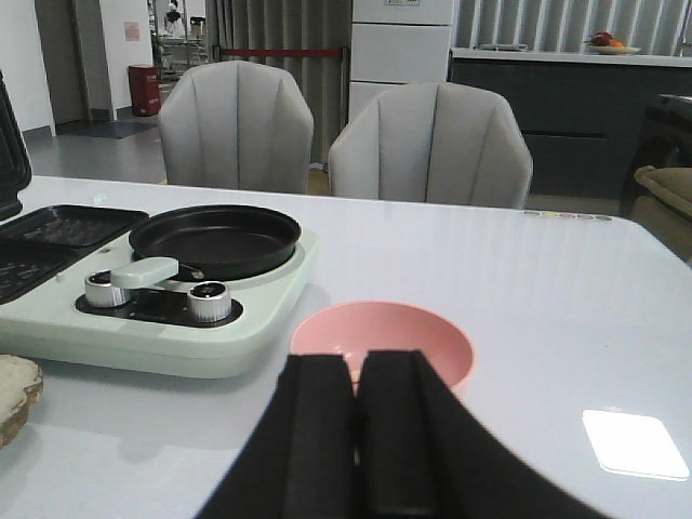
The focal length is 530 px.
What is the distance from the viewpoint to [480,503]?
6.8 cm

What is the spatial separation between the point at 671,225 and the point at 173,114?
1464 mm

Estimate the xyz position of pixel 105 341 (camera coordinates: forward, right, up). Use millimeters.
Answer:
(392, -174, -69)

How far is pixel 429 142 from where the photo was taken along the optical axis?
4.404 ft

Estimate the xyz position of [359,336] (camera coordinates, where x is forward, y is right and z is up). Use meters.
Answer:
(0.430, 0.013, -0.073)

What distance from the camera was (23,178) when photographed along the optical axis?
24.52 inches

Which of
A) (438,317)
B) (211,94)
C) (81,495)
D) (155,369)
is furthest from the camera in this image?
(211,94)

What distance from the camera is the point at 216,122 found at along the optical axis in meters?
1.767

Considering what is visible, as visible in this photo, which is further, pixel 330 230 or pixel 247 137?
pixel 247 137

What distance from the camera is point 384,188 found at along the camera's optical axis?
4.425ft

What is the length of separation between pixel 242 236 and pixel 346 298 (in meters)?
0.132

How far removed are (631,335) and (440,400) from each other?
509mm

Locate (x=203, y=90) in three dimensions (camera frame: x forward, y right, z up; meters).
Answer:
(1.739, -0.453, 0.510)

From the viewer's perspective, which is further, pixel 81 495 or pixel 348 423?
pixel 81 495

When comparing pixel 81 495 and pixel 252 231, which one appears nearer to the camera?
pixel 81 495

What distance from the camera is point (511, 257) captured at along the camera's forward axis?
2.303 ft

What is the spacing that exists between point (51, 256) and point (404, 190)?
37.95 inches

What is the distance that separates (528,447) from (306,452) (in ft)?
1.117

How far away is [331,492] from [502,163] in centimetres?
122.4

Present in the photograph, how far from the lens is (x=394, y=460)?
8.5cm

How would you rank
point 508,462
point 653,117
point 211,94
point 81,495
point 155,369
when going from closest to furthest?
point 508,462 → point 81,495 → point 155,369 → point 211,94 → point 653,117

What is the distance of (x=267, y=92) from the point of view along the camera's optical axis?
5.769 feet

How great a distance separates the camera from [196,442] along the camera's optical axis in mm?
369
